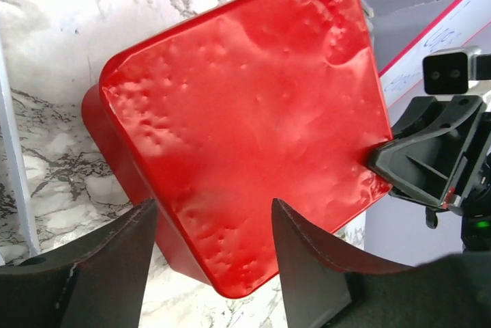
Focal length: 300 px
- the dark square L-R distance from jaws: 22.7 cm to the right
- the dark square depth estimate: 29.1 cm
